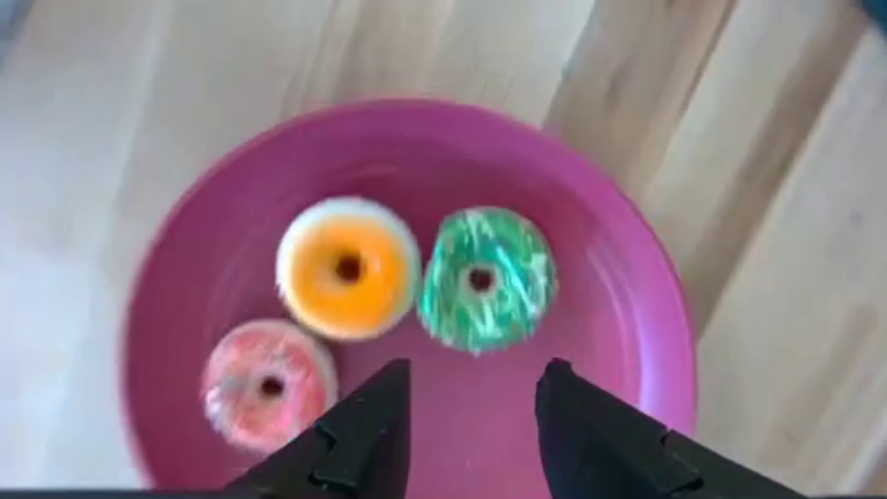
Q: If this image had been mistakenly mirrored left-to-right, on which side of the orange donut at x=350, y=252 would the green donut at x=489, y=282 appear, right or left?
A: Left.
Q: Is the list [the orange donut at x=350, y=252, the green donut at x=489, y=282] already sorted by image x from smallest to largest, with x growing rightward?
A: Yes.
